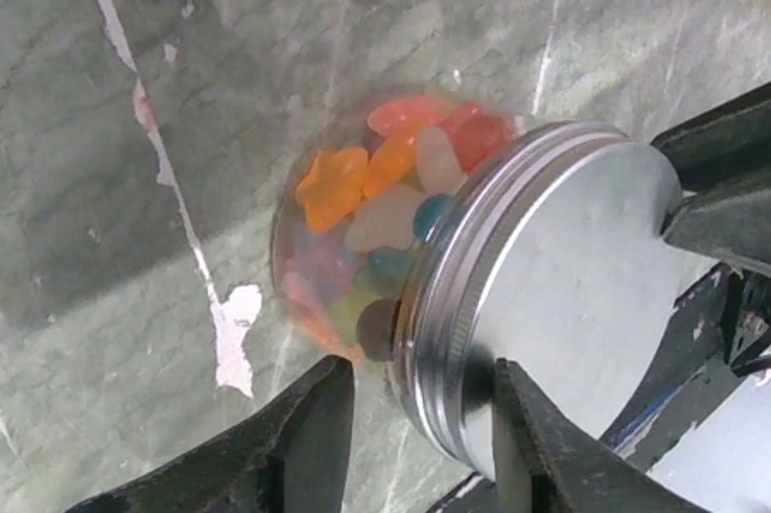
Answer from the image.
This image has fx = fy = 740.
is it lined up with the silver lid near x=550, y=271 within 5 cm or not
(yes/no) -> Yes
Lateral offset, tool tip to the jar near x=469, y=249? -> 1.0 cm to the right
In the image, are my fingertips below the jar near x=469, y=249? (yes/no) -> Yes
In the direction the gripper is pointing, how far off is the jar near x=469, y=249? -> 1.3 cm
